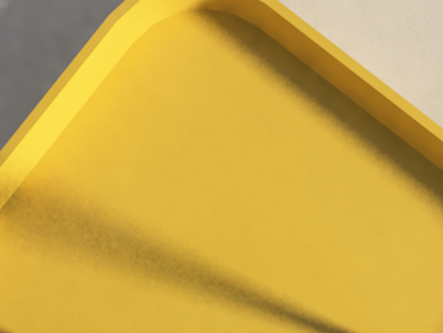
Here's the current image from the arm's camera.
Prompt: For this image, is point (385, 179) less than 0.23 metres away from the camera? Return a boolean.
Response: true

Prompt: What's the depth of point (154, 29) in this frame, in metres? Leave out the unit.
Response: 0.132

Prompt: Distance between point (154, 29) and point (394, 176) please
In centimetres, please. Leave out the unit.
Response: 9.2

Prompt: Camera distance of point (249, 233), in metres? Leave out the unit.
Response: 0.131

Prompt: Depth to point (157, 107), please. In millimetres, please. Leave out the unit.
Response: 132

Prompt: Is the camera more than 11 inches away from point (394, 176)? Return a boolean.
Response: false

